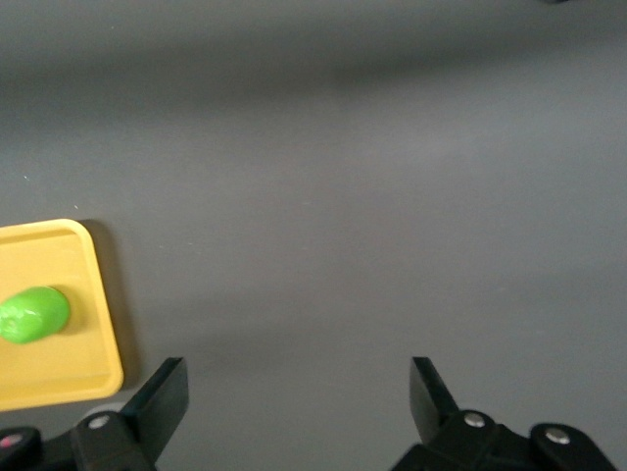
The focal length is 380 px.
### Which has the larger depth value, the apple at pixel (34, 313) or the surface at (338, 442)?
the surface at (338, 442)

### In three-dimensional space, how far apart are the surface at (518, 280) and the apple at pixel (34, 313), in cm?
66.6 cm

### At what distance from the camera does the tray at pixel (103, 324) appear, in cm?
53.0 cm

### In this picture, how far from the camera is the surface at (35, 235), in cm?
53.3 cm

